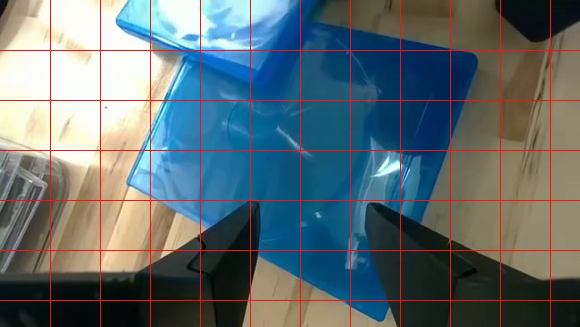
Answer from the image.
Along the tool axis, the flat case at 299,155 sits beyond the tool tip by 2.5 inches.
